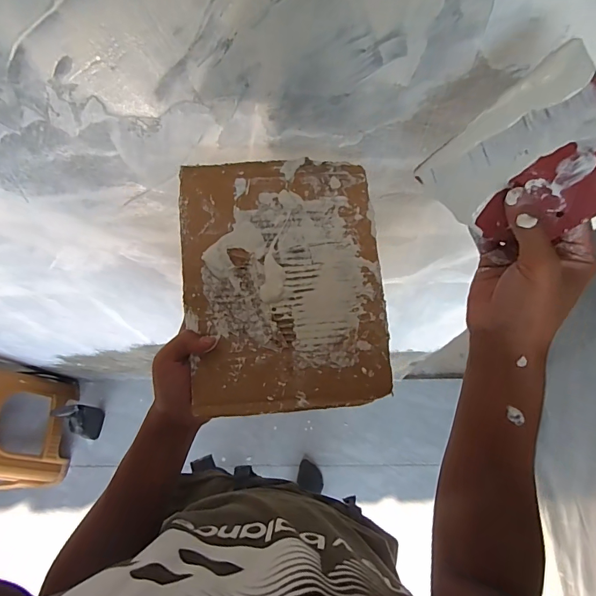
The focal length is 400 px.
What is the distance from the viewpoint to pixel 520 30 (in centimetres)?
32.1

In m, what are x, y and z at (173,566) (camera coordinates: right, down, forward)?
(-0.087, 0.186, 0.275)

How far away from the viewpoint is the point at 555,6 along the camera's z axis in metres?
0.306

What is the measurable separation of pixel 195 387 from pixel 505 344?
0.862 ft

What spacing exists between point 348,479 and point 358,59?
1338 mm

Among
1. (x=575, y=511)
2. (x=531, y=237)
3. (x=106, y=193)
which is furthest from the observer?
(x=575, y=511)

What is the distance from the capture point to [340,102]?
37.6cm

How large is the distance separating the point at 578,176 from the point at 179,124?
0.343 meters

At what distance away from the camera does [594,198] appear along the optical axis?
0.932 ft

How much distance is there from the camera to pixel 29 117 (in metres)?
0.372

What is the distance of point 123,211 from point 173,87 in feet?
0.716

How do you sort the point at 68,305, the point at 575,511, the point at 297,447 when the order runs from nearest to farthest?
the point at 68,305 < the point at 575,511 < the point at 297,447

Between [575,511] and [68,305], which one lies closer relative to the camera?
[68,305]

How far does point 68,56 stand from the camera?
32.1 cm

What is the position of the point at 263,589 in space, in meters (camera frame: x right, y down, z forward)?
(-0.025, 0.202, 0.278)

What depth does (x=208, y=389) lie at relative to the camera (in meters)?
0.369

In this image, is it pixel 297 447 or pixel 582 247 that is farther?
pixel 297 447

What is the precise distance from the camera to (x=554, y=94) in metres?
0.280

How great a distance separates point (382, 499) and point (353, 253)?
1.209 m

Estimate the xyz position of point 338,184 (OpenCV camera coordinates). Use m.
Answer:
(0.039, -0.116, 0.405)

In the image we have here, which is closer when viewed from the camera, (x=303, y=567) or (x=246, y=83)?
(x=303, y=567)

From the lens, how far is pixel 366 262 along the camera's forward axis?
39.3cm

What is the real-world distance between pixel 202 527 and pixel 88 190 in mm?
400
